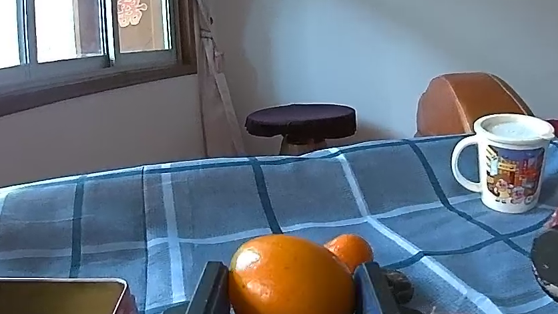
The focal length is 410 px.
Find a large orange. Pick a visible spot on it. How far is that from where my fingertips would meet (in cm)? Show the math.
Where the fingertips would meet: pixel (287, 274), depth ≈ 13.1 cm
Large orange: pixel (290, 290), depth ≈ 10.3 cm
Forward = object depth - fingertip depth = 10.3 - 13.1 = -2.8 cm
Right of the fingertips ≈ 0.1 cm
Down from the fingertips ≈ -0.3 cm
Straight-line distance = sqrt(forward^2 + right^2 + down^2) = sqrt((-2.8)^2 + 0.1^2 + (-0.3)^2) = 2.8 cm
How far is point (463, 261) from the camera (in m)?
0.334
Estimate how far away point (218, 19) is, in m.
2.647
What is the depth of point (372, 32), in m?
2.448
